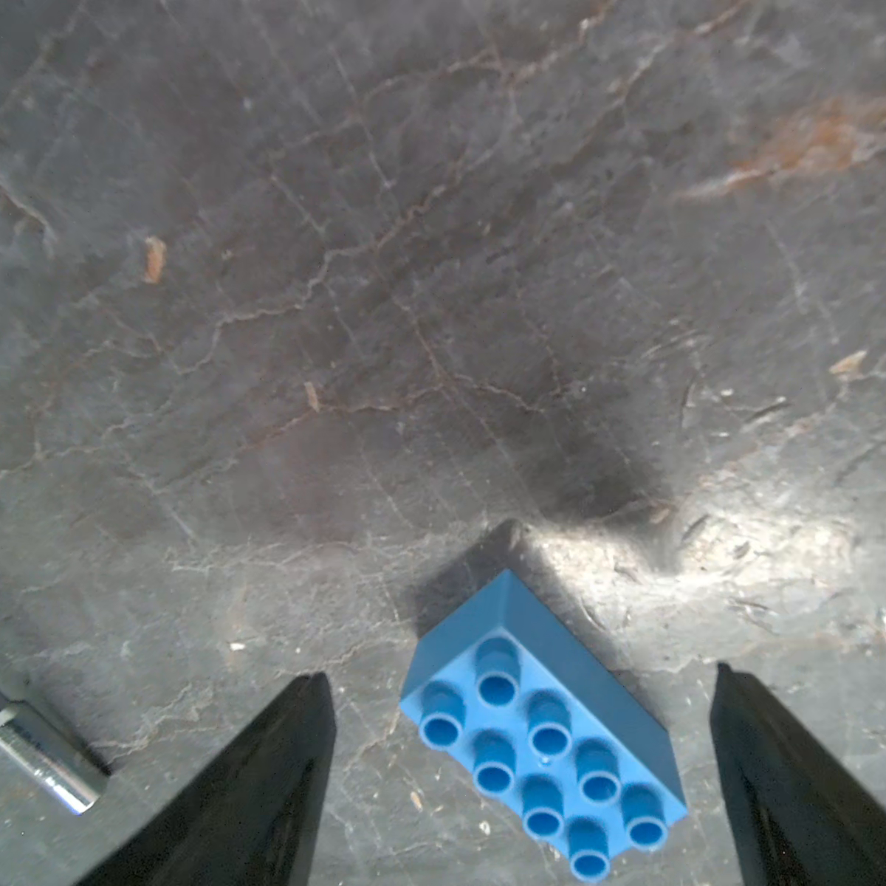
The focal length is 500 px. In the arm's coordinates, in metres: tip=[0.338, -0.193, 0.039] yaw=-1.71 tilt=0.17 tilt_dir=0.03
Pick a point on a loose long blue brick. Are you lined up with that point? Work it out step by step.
Loose long blue brick: at (543, 751)
Where the gripper would land: (515, 692)
Offset right in the picture ≈ 0.006 m
Offset up in the picture ≈ -0.013 m
Picture right, in the arm's axes = (cos(yaw), sin(yaw)) = (cos(-1.71), sin(-1.71)) = (-0.139, -0.990)
Picture up, in the arm's axes = (-sin(yaw), cos(yaw)) = (0.990, -0.139)
Move = offset right × picture right + offset up × picture up = 0.006 × (-0.139, -0.990) + (-0.013) × (0.990, -0.139) = (-0.014, -0.004) m
Goal = tip + move = (0.338, -0.193) + (-0.014, -0.004) = (0.324, -0.197) m
Length of the move = √((-0.014)² + (-0.004)²) = 0.015 m
Lined up (within 0.02 m)? 0.015 < 0.02, so yes
